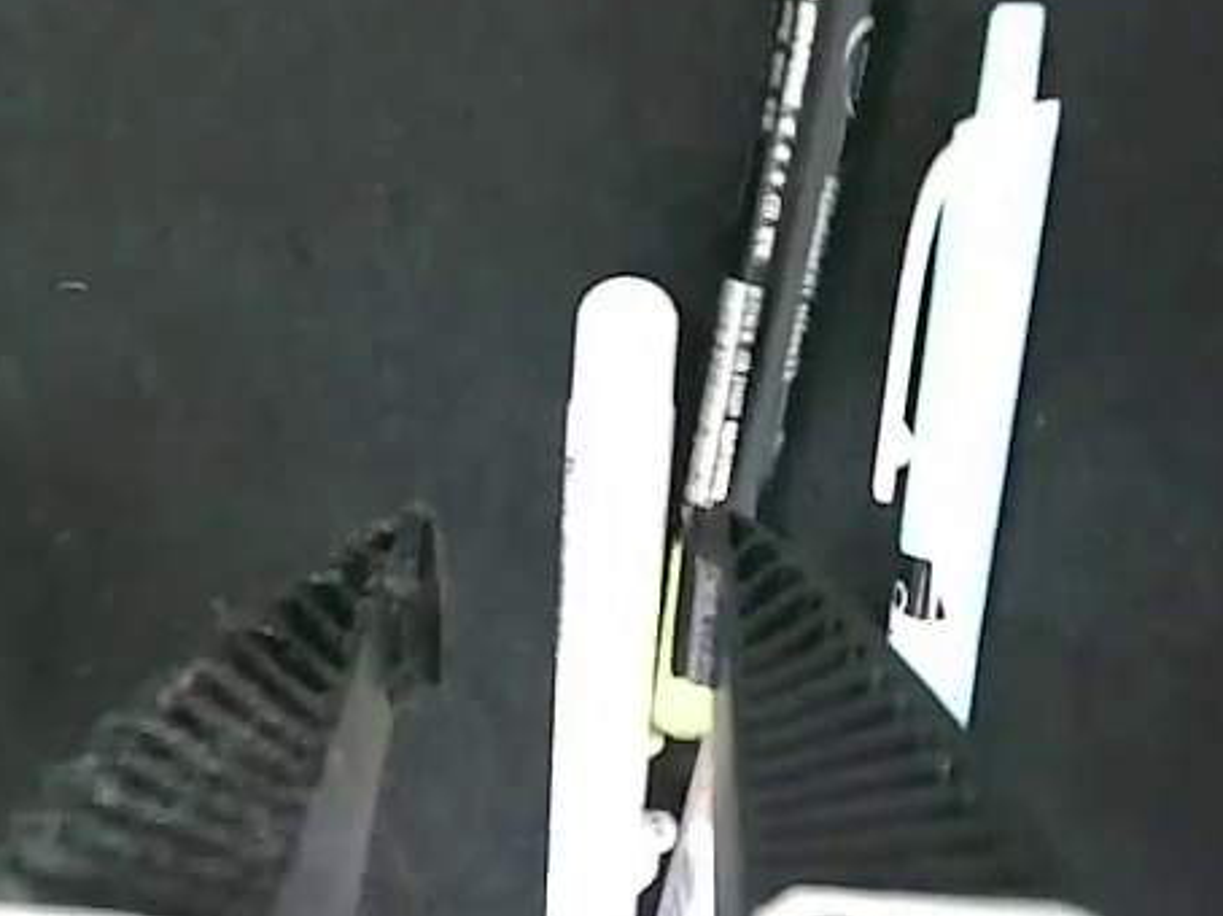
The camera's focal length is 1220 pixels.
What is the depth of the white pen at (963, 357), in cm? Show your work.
Physical span ~ 1.5 cm
Edges: (892, 347), (1020, 366)
Apparent span = sqrt((1020 - 892)**2 + (366 - 347)**2) = 129 px
Distance = focal length * physical span / apparent span = 1220 * 1.5 / 129 = 14.2 cm
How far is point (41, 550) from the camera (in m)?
0.165
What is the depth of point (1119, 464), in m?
0.152
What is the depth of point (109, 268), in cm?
15.3
